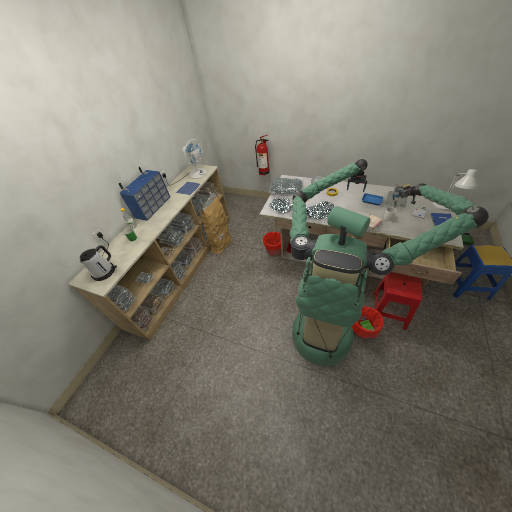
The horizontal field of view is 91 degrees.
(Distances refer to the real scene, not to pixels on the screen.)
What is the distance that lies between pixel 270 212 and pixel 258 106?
141.3cm

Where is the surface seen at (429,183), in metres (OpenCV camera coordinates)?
(1.981, -0.828, 2.838)

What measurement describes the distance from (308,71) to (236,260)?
2132 millimetres

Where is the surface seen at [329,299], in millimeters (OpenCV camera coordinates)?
(412, 244, 1393)

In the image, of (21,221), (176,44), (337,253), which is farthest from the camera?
(176,44)

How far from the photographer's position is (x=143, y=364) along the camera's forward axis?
234.5 centimetres

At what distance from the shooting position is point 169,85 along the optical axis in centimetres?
254.5

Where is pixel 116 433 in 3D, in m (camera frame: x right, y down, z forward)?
(-1.121, 1.427, 1.999)

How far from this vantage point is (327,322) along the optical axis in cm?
156.7

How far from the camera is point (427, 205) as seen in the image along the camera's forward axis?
2.249 meters

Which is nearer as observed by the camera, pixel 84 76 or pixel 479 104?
pixel 84 76

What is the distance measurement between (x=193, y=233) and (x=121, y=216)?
2.425ft

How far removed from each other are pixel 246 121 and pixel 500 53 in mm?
2334

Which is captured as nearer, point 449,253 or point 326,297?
point 326,297

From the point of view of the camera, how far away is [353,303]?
136.3 cm

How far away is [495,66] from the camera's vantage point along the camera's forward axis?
6.574 feet

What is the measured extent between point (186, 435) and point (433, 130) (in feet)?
11.620

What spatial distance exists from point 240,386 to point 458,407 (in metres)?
1.674

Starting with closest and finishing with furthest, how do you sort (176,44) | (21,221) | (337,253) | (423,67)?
(337,253) → (21,221) → (423,67) → (176,44)

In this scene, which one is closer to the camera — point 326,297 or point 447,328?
point 326,297

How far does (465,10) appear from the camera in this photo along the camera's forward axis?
1855 millimetres

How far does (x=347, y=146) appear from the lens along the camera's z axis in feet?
9.417

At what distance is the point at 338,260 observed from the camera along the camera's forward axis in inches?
51.47
